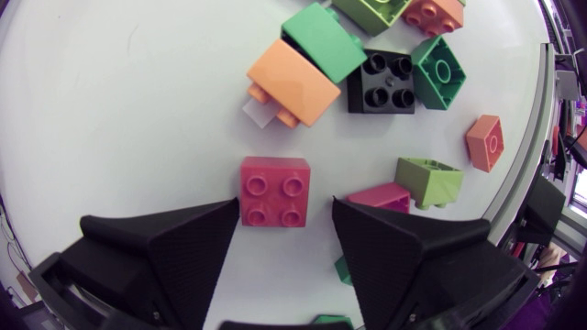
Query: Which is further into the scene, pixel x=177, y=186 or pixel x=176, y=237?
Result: pixel x=177, y=186
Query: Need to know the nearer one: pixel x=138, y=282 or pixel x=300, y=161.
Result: pixel x=138, y=282
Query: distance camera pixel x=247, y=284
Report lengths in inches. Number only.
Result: 5.0
